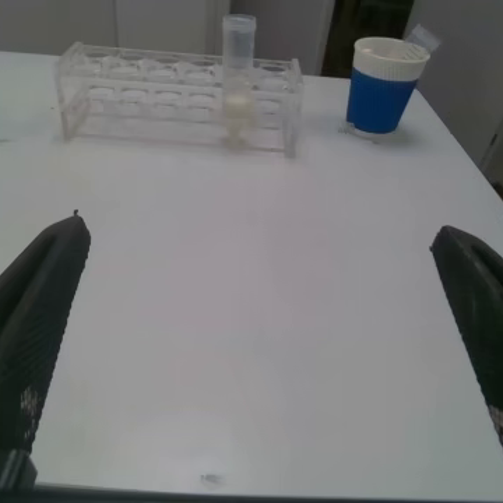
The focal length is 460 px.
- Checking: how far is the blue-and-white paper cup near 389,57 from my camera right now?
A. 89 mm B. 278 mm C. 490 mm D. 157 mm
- C.
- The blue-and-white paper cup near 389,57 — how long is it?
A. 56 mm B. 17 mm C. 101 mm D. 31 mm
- C.
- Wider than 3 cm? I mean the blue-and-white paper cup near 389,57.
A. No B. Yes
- B.
